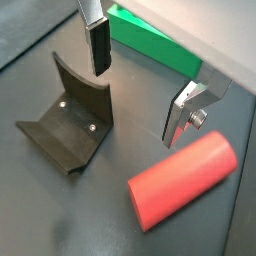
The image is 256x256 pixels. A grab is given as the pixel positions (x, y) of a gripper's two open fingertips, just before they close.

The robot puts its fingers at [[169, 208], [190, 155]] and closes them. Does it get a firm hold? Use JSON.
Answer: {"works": false, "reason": "too_narrow"}

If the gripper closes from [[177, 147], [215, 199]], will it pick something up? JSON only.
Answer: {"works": true}

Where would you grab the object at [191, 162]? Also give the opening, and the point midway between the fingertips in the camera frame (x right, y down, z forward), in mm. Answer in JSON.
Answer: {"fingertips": [[167, 153], [196, 211]], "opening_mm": 74, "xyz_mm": [83, 58, 231]}

